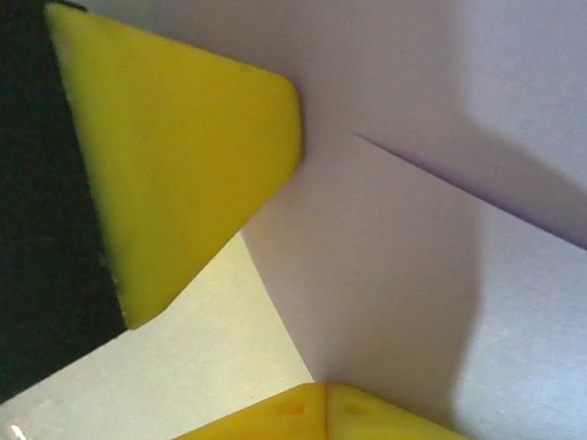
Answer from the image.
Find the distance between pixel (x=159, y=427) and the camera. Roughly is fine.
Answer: 15 centimeters
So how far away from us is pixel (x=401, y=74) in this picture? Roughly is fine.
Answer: 7 centimeters
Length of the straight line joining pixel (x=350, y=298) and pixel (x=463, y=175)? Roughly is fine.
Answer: 3 centimeters
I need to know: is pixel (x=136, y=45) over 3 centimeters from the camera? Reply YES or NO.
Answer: YES
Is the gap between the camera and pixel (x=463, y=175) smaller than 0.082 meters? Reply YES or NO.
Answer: YES
